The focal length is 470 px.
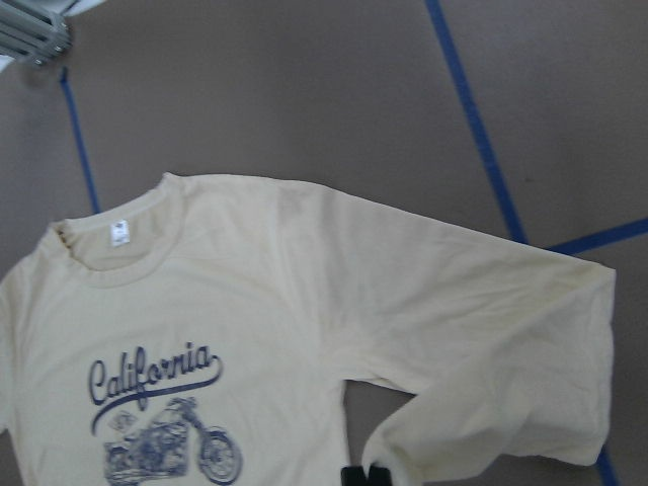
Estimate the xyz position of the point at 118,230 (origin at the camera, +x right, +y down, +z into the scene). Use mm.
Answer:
(-221, -12, 501)

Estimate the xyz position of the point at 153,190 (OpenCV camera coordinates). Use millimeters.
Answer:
(-178, -53, 486)

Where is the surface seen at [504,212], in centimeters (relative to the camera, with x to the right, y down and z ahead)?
(13.7, -2.3, 35.9)

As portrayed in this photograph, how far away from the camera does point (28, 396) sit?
1.771ft

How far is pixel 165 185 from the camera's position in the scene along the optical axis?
48.0 centimetres

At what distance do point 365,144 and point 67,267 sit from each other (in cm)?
36.6

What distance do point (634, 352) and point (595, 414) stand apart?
6.9 cm

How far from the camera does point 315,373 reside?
1.355 ft

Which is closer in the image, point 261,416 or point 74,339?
point 261,416

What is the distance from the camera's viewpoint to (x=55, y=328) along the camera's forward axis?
53.2 cm

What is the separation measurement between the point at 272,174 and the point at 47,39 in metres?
0.307

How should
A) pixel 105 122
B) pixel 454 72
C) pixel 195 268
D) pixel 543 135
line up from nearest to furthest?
pixel 543 135
pixel 454 72
pixel 195 268
pixel 105 122

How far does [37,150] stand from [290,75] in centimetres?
33.3

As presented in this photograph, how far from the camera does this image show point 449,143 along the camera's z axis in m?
0.375

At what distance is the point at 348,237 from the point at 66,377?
0.364 metres

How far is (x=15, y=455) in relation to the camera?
555 millimetres

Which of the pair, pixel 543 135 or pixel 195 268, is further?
pixel 195 268

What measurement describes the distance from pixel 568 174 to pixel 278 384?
29.6cm

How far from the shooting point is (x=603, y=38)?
336 mm

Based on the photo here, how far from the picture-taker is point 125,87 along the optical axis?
50.3cm

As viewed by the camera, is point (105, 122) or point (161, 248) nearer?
point (161, 248)

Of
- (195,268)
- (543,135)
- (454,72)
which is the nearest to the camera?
(543,135)

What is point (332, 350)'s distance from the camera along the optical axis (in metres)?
0.407
